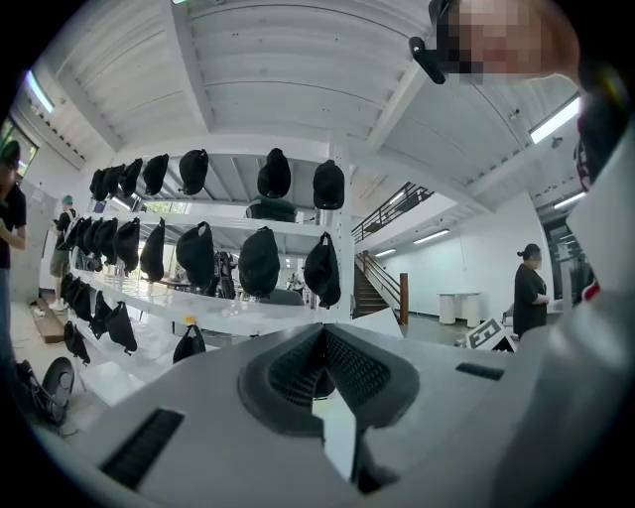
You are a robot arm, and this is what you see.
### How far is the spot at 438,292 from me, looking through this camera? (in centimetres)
approx. 341.6 centimetres

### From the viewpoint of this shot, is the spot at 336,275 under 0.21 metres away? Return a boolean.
false

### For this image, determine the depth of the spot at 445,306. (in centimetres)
approx. 276.0 centimetres

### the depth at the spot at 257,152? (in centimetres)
approx. 65.8 centimetres

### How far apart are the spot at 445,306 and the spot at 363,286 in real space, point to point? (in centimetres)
approx. 213.3 centimetres

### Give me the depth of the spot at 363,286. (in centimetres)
approx. 393.5 centimetres

